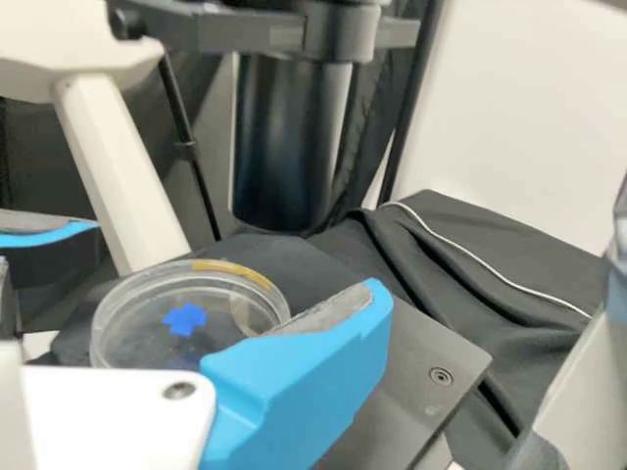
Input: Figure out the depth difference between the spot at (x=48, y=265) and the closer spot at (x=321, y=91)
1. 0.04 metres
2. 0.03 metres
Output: 1. 0.04 metres
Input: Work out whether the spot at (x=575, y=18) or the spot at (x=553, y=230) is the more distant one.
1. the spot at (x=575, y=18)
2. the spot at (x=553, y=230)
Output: 2. the spot at (x=553, y=230)
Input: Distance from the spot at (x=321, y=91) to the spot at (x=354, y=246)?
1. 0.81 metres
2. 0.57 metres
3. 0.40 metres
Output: 2. 0.57 metres
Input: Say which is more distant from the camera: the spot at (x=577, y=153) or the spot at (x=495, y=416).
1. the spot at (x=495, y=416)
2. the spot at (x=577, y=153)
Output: 2. the spot at (x=577, y=153)
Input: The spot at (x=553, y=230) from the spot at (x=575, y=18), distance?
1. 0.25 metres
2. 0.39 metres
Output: 2. 0.39 metres
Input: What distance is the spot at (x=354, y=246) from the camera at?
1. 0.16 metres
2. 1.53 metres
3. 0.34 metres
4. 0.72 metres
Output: 4. 0.72 metres
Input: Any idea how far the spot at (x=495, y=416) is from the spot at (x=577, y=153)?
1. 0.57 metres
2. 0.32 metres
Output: 1. 0.57 metres
